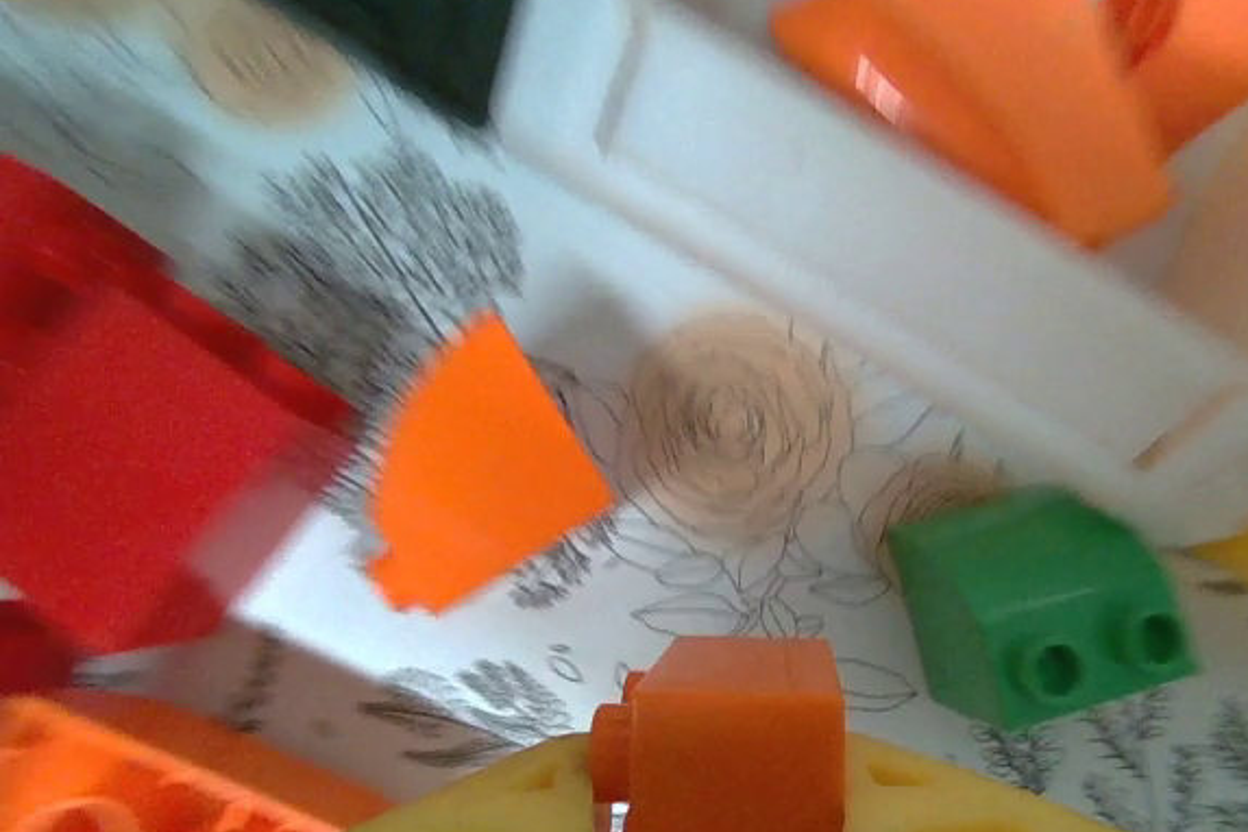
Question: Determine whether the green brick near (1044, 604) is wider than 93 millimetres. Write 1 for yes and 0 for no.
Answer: 0

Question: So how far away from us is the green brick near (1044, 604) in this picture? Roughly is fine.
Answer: 122 millimetres

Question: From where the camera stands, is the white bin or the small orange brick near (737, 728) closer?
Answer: the small orange brick

